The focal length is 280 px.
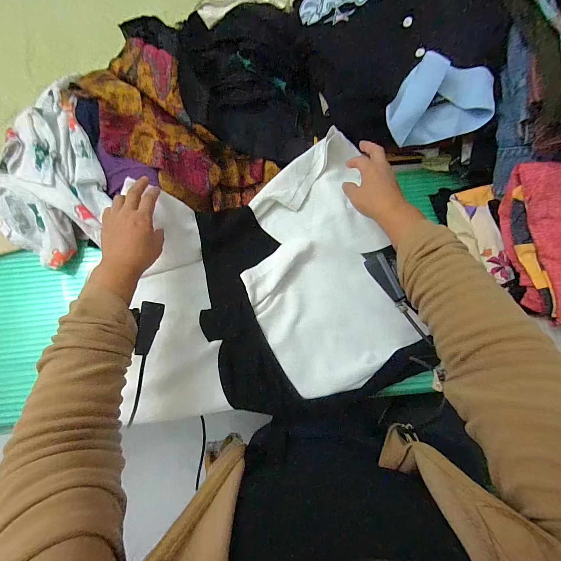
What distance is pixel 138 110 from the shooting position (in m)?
0.442

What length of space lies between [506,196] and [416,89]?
220mm

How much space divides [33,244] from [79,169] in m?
0.169

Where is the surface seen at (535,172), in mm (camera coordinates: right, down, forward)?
(369, -156, 426)

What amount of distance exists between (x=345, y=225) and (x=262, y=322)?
238 mm

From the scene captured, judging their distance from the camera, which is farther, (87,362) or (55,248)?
(55,248)

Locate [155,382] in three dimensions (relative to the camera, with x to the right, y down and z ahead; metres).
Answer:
(-0.199, 0.163, 0.446)

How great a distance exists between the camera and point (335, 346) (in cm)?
47.0

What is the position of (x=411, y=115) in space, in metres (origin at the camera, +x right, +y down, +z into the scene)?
(0.205, -0.258, 0.458)

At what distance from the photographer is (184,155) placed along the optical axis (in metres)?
0.466

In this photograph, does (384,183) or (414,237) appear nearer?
(414,237)

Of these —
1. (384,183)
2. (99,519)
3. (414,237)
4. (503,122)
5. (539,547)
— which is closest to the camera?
(539,547)

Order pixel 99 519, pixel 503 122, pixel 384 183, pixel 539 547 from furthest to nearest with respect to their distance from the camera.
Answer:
pixel 503 122 → pixel 384 183 → pixel 99 519 → pixel 539 547

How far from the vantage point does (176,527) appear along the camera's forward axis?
0.678 feet

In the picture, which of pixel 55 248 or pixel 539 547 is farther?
pixel 55 248

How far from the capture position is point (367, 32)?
495 millimetres

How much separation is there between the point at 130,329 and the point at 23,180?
1.220 ft

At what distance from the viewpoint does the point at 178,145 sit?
46.2 centimetres

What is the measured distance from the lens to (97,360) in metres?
0.305

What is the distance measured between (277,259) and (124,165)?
300mm

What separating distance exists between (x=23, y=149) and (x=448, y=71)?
69.6 cm

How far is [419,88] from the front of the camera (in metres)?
0.445

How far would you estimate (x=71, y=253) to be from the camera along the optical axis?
50.7cm
